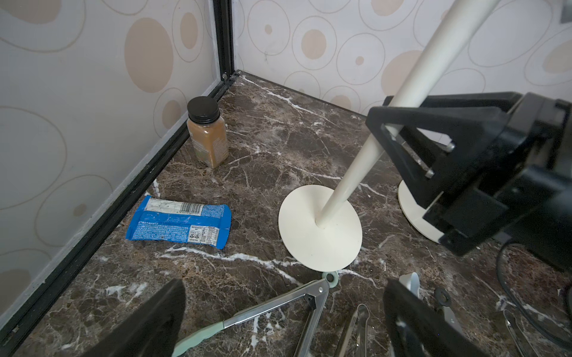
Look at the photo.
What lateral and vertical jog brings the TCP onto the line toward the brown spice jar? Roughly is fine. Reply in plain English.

Move 113 mm left and 8 mm up.

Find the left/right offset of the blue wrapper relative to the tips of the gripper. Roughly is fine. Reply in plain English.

Probably 146 mm left.

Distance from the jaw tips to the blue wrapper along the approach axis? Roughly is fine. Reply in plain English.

164 mm forward.

